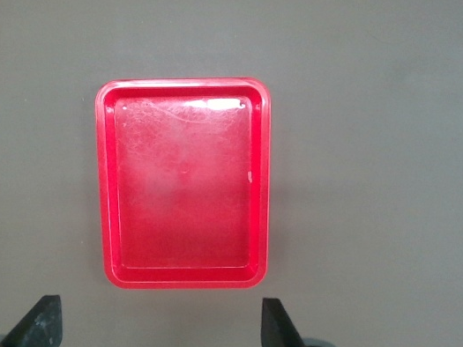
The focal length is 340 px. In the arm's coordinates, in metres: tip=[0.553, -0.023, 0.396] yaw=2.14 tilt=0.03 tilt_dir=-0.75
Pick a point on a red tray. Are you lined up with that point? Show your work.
Red tray: at (183, 143)
Spot straight below the gripper: (185, 187)
Gap right in the picture ~ -0.002 m
Gap up in the picture ~ 0.071 m
Picture right, in the arm's axes = (cos(yaw), sin(yaw)) = (cos(2.14), sin(2.14)) = (-0.539, 0.842)
Picture up, in the arm's axes = (-sin(yaw), cos(yaw)) = (-0.842, -0.539)
Move = gap right * picture right + gap up * picture up = -0.002 * (-0.539, 0.842) + 0.071 * (-0.842, -0.539) = (-0.059, -0.040) m
Target = tip + move = (0.553, -0.023) + (-0.059, -0.040) = (0.494, -0.063) m
Distance to move = sqrt((-0.059)**2 + (-0.040)**2) = 0.071 m
Lined up (within 0.02 m)? 0.071 >= 0.02, so no
